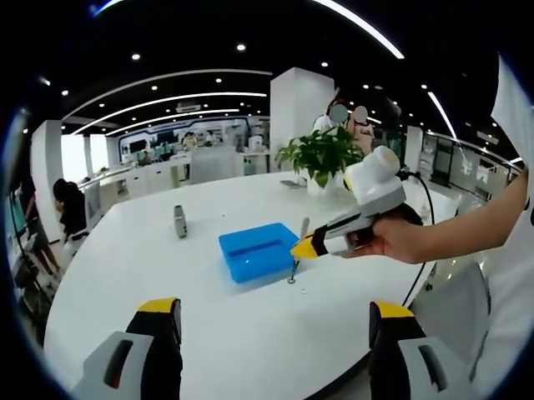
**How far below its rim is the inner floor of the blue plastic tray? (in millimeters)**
48

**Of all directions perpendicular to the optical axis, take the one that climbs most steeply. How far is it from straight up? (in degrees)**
21

